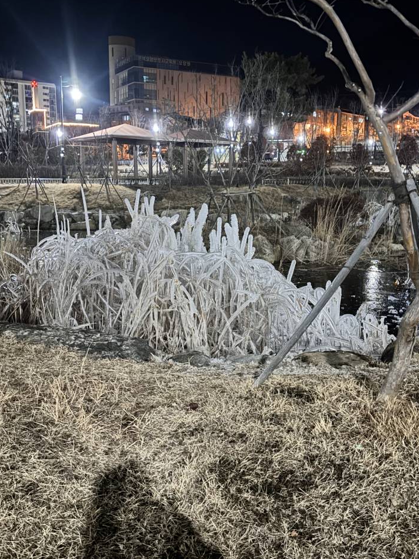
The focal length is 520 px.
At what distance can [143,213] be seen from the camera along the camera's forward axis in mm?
5052

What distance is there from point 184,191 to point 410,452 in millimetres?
14969

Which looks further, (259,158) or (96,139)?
(96,139)

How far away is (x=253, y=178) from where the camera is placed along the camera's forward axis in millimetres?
13719

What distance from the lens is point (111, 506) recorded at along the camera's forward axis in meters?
1.90

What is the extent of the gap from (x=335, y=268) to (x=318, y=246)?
92 centimetres

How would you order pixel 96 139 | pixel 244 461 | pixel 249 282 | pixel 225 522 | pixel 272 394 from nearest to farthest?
pixel 225 522
pixel 244 461
pixel 272 394
pixel 249 282
pixel 96 139

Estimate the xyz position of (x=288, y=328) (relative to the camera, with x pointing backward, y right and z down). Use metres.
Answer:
(-4.59, 0.70, 0.43)

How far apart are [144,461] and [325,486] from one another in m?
0.74

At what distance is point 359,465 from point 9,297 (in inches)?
152

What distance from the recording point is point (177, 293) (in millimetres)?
4158

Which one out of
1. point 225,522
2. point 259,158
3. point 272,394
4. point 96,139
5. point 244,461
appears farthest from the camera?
point 96,139

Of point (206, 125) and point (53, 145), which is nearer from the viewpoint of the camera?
point (206, 125)

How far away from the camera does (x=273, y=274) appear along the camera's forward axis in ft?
15.5

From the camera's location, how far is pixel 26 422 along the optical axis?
2457mm

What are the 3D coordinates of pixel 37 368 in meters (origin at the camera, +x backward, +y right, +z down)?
(-3.24, -1.06, 0.55)

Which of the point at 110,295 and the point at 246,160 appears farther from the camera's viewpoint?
the point at 246,160

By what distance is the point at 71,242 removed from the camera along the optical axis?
4.77 m

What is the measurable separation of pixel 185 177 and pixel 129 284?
52.0 ft

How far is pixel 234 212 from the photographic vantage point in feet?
42.3

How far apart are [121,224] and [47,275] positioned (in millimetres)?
8290

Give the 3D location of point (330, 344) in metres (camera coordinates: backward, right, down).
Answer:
(-4.63, 1.07, 0.58)

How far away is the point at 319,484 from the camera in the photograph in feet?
6.64
